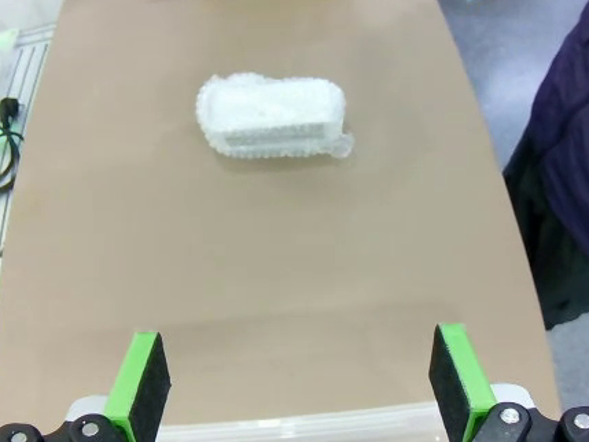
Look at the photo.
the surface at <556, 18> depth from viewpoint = 192.3 centimeters
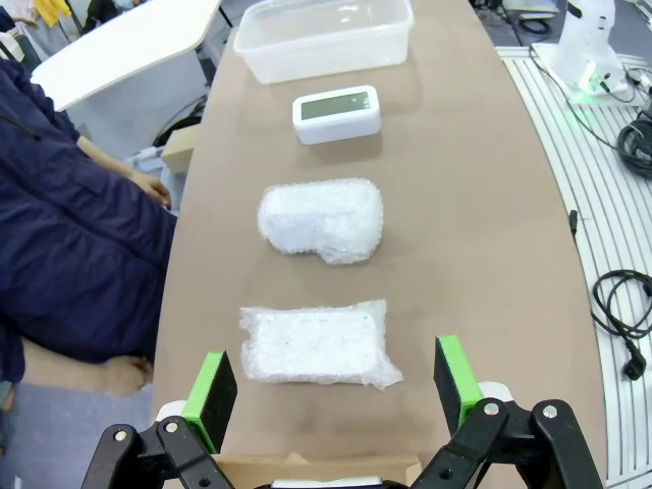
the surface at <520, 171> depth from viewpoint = 49.5 centimeters
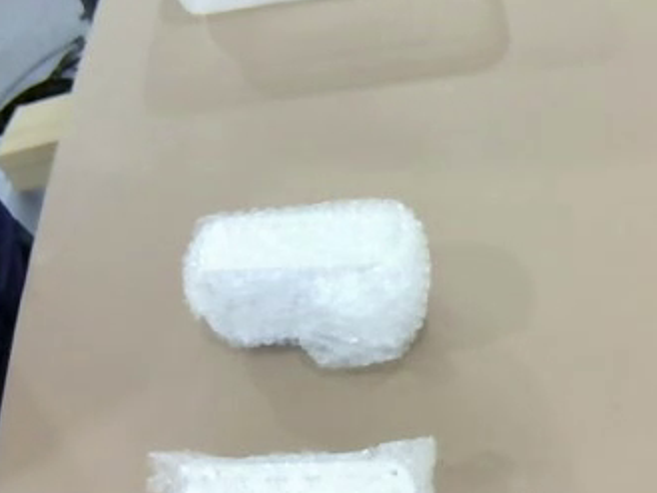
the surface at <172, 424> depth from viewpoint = 48.4 centimeters
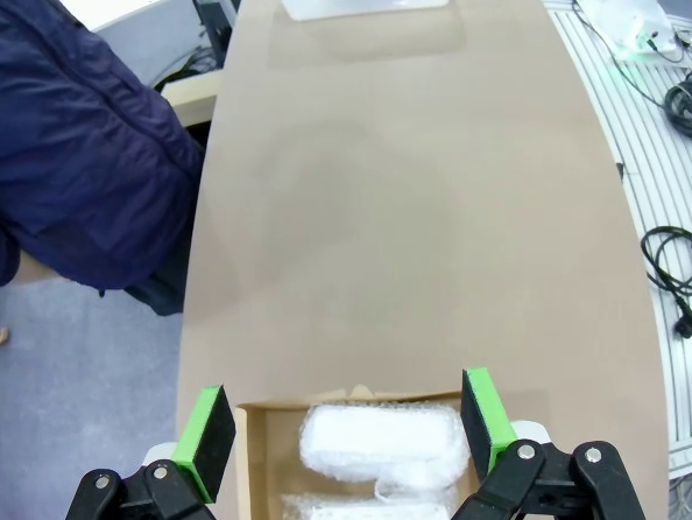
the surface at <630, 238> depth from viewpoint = 46.6 centimeters
